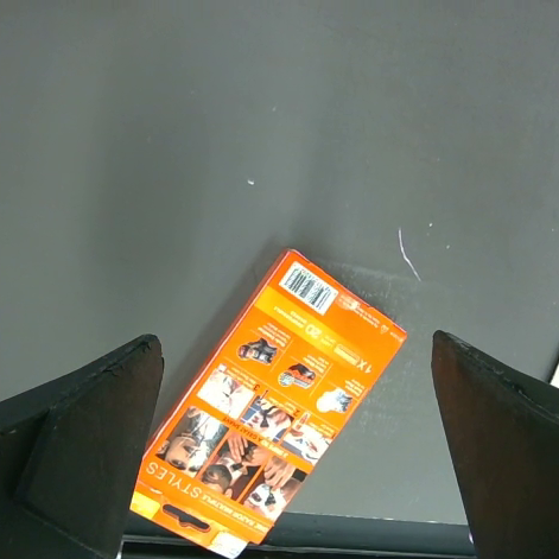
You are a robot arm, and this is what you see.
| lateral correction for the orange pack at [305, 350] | 7 mm right |
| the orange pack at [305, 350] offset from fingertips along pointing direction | 78 mm |
